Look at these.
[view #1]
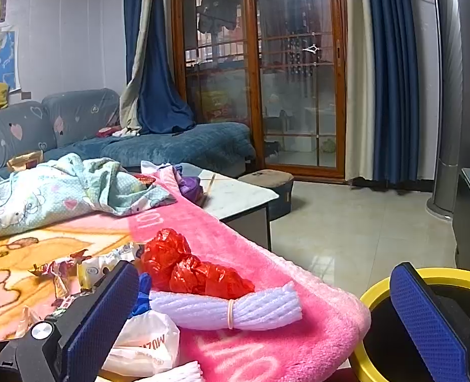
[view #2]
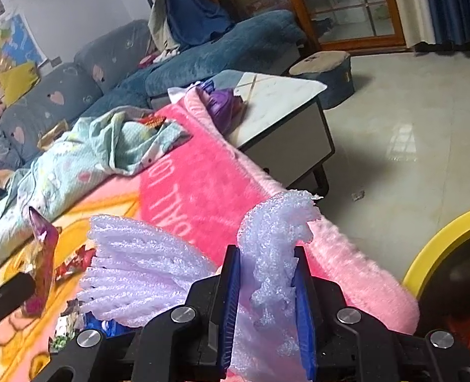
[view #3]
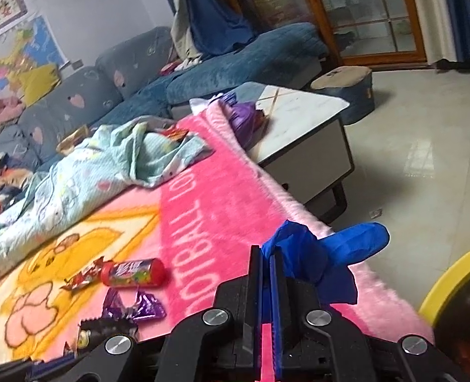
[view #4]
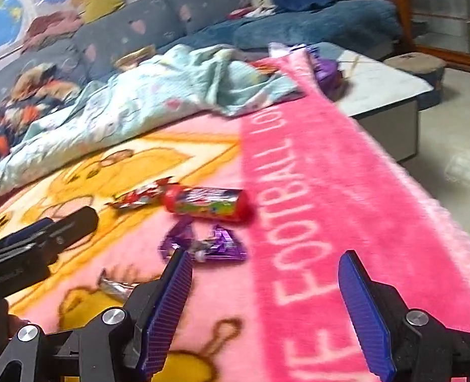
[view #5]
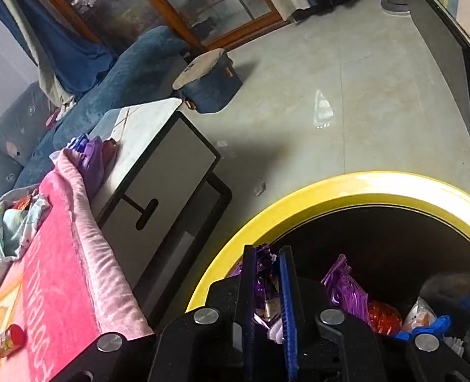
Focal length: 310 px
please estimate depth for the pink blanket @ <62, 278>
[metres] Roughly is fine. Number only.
0.3

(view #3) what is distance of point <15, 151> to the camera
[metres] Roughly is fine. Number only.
2.0

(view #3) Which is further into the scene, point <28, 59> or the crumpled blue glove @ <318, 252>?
point <28, 59>

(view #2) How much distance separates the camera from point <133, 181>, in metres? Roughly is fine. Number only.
0.5

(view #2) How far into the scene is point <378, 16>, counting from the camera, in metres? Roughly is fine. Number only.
1.8

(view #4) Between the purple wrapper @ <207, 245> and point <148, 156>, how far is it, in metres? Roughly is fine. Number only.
0.3

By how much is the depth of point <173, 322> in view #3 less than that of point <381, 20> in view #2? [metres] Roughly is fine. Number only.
1.6

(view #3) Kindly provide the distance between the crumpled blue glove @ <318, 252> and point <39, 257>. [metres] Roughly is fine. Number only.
0.7

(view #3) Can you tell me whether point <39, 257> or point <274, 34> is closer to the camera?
point <39, 257>

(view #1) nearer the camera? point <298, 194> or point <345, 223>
point <345, 223>

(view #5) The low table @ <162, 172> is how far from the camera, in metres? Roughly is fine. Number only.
0.9

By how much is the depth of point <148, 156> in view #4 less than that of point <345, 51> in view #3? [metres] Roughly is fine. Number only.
1.8

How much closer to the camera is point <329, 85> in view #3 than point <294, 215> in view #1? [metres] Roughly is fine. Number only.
0.4

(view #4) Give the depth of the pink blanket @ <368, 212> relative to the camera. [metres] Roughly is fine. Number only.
0.3

